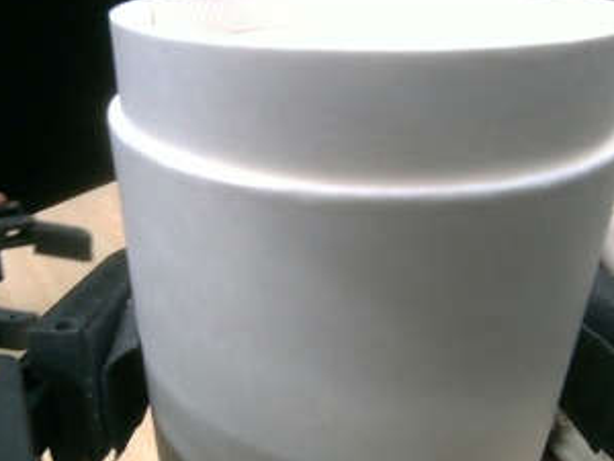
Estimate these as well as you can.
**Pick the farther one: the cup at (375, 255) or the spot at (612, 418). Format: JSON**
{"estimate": "spot at (612, 418)"}

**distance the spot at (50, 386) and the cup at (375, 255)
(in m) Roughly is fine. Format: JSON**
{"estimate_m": 0.05}

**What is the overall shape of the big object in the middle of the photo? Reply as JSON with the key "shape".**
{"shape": "cylinder"}

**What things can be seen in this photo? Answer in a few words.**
White cylindrical object, black gripper parts, light wooden surface

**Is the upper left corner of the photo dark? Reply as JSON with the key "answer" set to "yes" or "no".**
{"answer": "yes"}

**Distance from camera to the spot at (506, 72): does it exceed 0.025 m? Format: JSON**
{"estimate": true}

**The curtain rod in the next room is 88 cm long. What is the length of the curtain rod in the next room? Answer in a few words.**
88 cm

